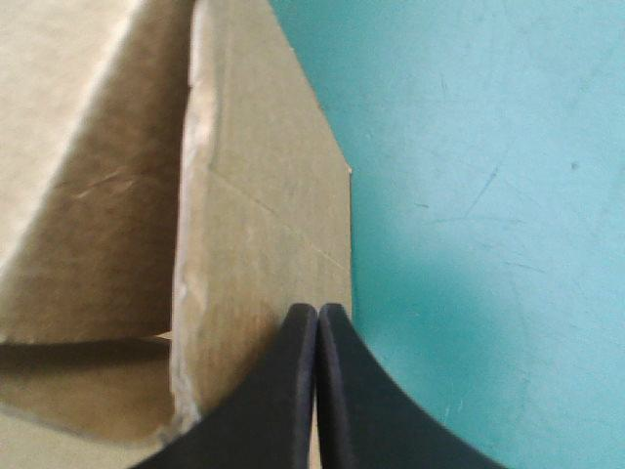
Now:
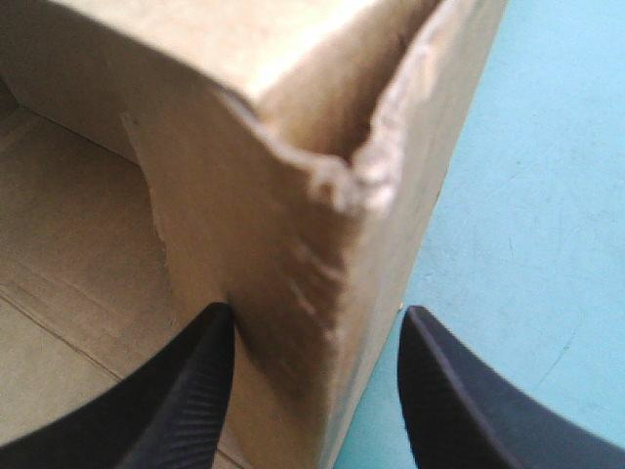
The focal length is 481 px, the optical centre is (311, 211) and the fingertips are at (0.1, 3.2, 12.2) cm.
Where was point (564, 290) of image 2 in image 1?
[494, 119]
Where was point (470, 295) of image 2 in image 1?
[406, 143]
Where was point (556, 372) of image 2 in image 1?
[483, 199]
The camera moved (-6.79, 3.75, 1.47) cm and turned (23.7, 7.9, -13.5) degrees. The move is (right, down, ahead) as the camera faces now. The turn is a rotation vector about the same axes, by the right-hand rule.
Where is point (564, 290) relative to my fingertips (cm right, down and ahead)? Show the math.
Match in image 1: (494, 119)
Lens distortion: small
Corrected for the turn = (494, 119) rotated by (-23.7, -7.9, 13.5) degrees = (417, 356)
Disparity in x = 417 − 564 = -147 px
Pixels from centre = 417 − 311 = 106 px
Depth = (focal length × move right − pixels from centre × move ahead) ÷ disparity = (481 × (-6.79) − 106 × 1.47) ÷ (-147) = (-3265.99 − 155.82) ÷ (-147) = -3421.81 ÷ (-147) = 23.3 cm
Right of the camera ≈ 12.1 cm
Down from the camera ≈ 3.8 cm
From the fingertips = (right, down, depth) − fingertips = (12.1, 3.8, 23.3) − (0.1, 3.2, 12.2) = (12.0, 0.6, 11.1) cm
Between the fingers? no
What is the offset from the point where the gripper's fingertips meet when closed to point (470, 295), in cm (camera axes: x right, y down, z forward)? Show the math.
Match in image 1: (406, 143)
Lens distortion: small
Corrected for the turn = (406, 143) rotated by (-23.7, -7.9, 13.5) degrees = (330, 361)
Disparity in x = 330 − 470 = -140 px
Pixels from centre = 330 − 311 = 19 px
Depth = (focal length × move right − pixels from centre × move ahead) ÷ disparity = (481 × (-6.79) − 19 × 1.47) ÷ (-140) = (-3265.99 − 27.93) ÷ (-140) = -3293.92 ÷ (-140) = 23.5 cm
Right of the camera = (x − centre x) × depth ÷ focal length = (470 − 311) × 23.5 ÷ 481 = 7.8 cm
Down from the camera = (y − centre y) × depth ÷ focal length = (295 − 211) × 23.5 ÷ 481 = 4.1 cm
From the fingertips = (right, down, depth) − fingertips = (7.8, 4.1, 23.5) − (0.1, 3.2, 12.2) = (7.7, 0.9, 11.3) cm
Between the fingers? no
